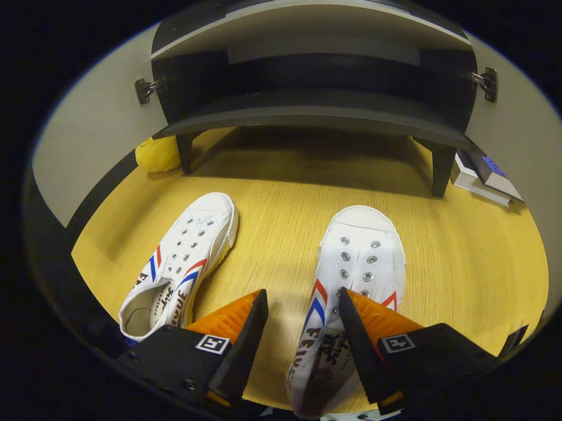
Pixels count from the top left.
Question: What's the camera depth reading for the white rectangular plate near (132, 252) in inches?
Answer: not in this picture

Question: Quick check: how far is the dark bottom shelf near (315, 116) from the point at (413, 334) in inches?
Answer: 8.5 inches

